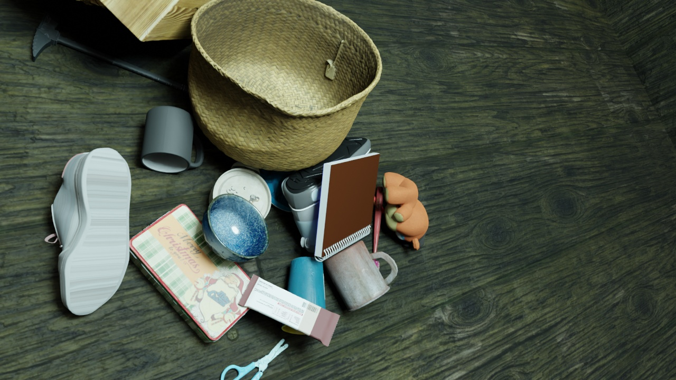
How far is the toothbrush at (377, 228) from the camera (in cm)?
101.2
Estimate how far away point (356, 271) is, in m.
0.85
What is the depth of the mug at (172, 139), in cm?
82.6
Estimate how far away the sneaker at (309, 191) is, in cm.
94.7
